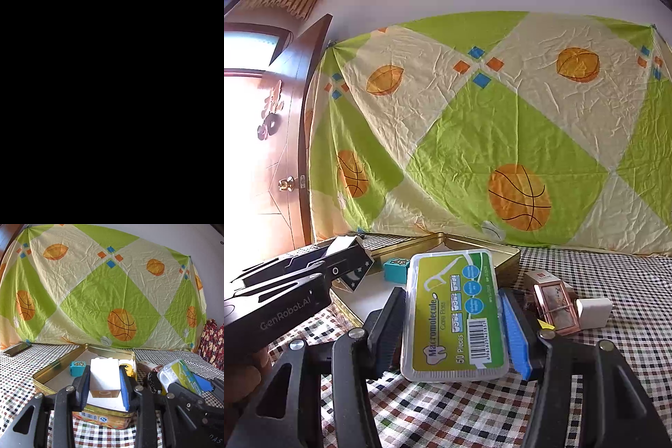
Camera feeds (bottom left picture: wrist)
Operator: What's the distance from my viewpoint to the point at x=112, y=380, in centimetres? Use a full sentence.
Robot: Looking through the camera, the point at x=112, y=380 is about 10 cm away.
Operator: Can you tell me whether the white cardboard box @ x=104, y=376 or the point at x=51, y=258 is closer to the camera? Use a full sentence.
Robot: Depth-wise, of the white cardboard box @ x=104, y=376 and the point at x=51, y=258, the nearer is the white cardboard box @ x=104, y=376.
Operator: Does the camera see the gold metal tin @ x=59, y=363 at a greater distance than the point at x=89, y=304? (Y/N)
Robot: N
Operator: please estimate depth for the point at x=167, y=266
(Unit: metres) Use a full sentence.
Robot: Along the camera's viewing axis, the point at x=167, y=266 is 0.50 m out.
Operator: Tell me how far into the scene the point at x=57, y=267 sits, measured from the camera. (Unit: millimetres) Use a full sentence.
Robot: In this image, the depth of the point at x=57, y=267 is roughly 381 mm.
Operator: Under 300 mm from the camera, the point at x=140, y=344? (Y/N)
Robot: N
